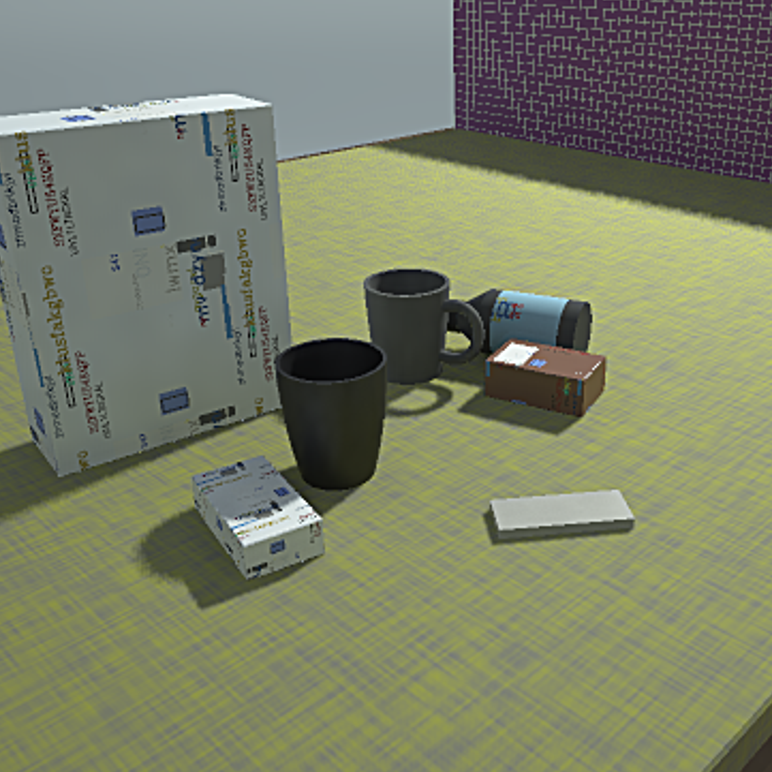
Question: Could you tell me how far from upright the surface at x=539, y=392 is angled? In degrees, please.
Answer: 0

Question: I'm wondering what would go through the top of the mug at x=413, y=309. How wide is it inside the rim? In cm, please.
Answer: 6.5

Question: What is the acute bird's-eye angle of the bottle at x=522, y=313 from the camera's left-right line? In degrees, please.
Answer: 27

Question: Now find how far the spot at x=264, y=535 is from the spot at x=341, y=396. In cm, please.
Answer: 10.1

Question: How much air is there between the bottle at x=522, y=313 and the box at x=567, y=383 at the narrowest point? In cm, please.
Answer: 0.6

